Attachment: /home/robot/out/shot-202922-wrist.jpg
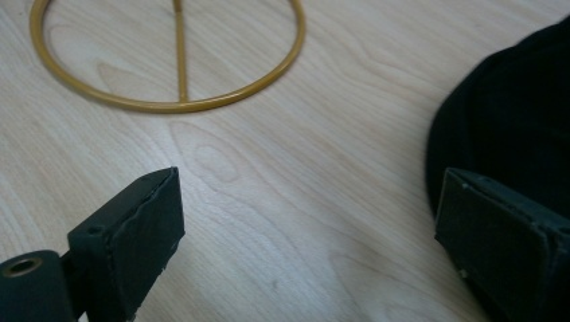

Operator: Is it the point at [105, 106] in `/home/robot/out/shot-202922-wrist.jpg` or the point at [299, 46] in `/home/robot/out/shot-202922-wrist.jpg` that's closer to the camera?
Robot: the point at [105, 106] in `/home/robot/out/shot-202922-wrist.jpg`
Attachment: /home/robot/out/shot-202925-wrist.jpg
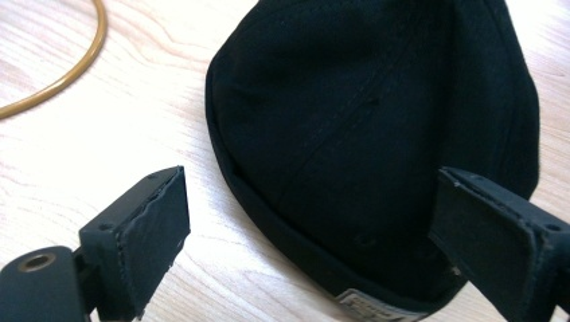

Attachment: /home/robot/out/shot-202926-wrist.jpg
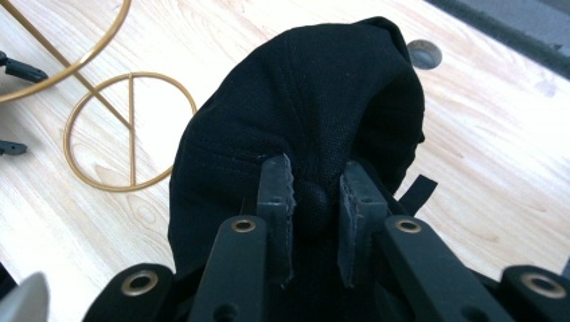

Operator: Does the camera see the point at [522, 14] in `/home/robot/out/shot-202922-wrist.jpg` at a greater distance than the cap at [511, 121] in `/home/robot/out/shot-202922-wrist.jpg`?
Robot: yes
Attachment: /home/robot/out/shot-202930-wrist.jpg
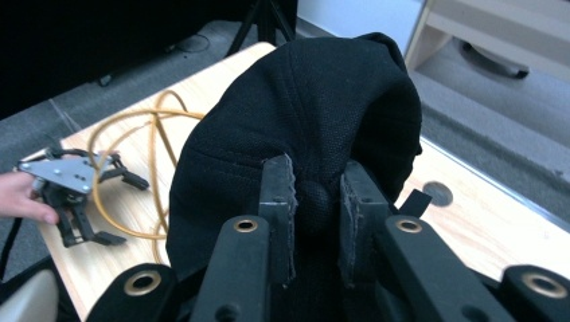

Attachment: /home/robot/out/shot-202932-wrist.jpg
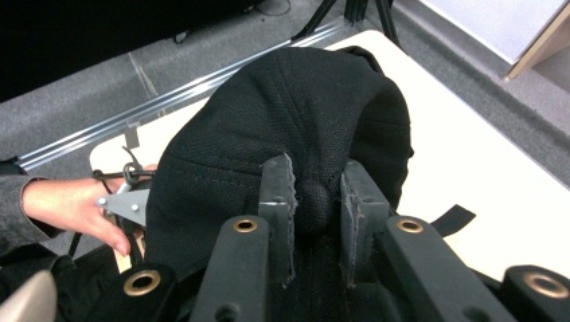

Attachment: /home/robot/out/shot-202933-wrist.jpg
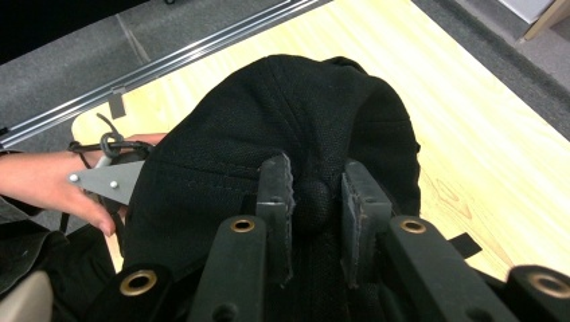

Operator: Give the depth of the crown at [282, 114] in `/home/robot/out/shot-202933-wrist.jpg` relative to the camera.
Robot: 0.126 meters
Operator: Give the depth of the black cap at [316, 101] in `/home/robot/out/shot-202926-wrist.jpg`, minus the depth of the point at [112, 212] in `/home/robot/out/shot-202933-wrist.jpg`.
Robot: -0.192 meters
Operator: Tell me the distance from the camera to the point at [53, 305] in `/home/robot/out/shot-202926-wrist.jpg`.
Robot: 0.284 meters
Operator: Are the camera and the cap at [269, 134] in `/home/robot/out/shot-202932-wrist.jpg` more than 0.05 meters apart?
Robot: yes
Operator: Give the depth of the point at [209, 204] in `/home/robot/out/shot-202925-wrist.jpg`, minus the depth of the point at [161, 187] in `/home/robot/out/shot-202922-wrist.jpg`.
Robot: 0.084 meters
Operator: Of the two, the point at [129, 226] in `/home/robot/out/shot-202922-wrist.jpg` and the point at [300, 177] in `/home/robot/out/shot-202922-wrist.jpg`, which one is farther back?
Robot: the point at [300, 177] in `/home/robot/out/shot-202922-wrist.jpg`
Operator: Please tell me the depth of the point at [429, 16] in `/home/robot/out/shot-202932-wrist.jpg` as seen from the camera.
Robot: 1.484 meters
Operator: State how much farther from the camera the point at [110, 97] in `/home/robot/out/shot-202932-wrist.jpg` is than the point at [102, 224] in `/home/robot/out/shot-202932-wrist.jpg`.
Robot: 1.030 meters
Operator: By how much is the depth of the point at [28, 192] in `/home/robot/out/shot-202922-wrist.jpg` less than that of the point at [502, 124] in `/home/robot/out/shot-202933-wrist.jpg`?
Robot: 0.291 meters
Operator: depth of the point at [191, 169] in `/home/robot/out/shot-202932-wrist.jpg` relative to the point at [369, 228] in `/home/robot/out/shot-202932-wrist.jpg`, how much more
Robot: 0.050 meters
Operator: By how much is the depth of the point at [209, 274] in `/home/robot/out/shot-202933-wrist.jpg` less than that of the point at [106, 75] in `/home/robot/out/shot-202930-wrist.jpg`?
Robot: 1.478 meters
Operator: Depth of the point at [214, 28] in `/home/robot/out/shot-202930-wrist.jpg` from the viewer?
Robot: 1.915 meters
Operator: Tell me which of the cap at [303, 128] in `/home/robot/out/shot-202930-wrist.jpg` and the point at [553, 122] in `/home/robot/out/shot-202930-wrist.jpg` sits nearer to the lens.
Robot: the cap at [303, 128] in `/home/robot/out/shot-202930-wrist.jpg`
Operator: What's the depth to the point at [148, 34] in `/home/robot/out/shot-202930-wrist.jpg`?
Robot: 1.534 meters
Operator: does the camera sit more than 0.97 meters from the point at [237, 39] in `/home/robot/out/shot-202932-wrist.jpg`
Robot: yes
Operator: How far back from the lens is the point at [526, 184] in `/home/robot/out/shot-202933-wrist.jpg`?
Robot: 0.374 meters
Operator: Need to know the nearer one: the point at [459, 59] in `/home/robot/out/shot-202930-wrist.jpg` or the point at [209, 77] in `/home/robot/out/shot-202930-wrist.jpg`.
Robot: the point at [209, 77] in `/home/robot/out/shot-202930-wrist.jpg`
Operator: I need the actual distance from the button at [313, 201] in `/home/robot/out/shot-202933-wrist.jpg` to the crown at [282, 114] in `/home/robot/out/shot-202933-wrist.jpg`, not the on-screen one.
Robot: 0.047 meters
